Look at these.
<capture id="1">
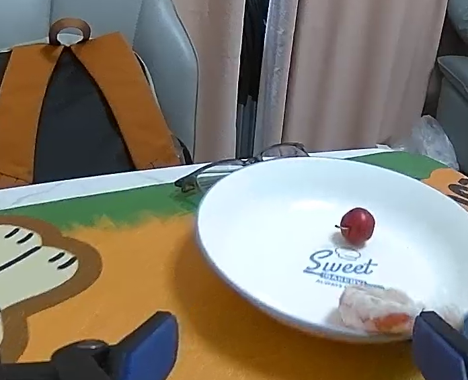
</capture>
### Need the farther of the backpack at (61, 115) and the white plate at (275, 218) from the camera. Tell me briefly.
Looks like the backpack.

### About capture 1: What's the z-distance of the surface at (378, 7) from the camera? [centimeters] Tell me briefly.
The depth is 170.2 cm.

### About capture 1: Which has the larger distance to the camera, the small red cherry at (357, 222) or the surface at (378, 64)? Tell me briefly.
The farther one is the surface at (378, 64).

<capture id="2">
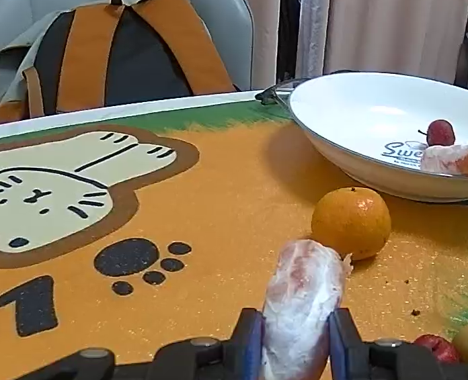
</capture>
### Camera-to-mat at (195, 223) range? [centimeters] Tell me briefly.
Roughly 30.0 cm from the viewpoint.

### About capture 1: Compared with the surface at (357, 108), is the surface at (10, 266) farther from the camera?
No.

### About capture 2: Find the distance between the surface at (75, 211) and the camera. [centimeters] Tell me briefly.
The depth is 31.0 cm.

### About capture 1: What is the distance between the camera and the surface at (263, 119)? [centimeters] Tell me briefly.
The camera is 176.5 cm from the surface at (263, 119).

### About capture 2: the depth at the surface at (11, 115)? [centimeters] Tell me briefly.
The depth is 64.3 cm.

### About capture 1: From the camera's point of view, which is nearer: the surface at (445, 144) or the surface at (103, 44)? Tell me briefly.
The surface at (103, 44) is nearer the lens.

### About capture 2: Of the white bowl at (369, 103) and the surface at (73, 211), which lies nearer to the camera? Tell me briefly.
That's the surface at (73, 211).

